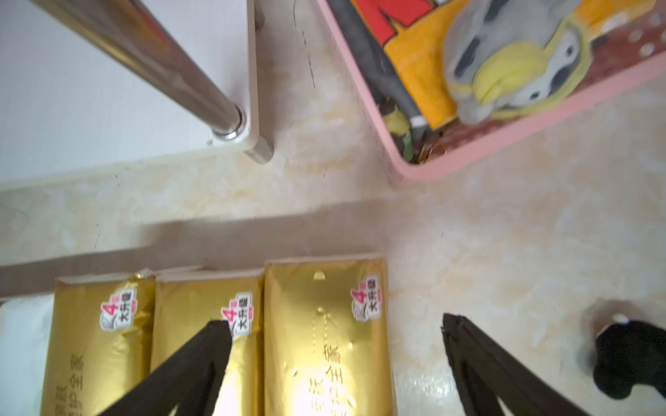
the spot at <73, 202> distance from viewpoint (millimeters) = 276
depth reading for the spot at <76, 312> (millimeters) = 167
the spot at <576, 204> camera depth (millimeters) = 211
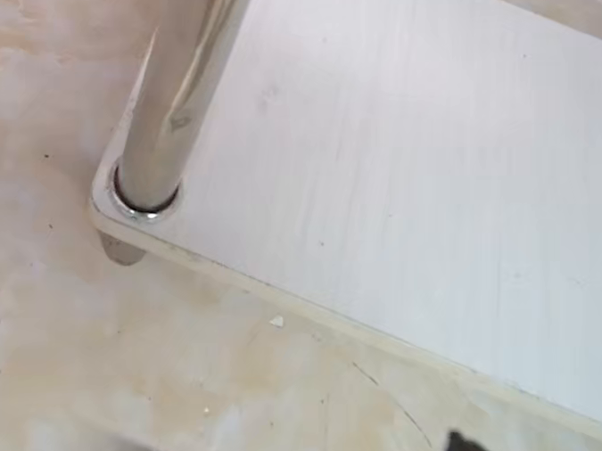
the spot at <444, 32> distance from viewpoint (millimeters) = 336
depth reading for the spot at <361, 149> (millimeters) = 289
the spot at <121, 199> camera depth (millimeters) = 232
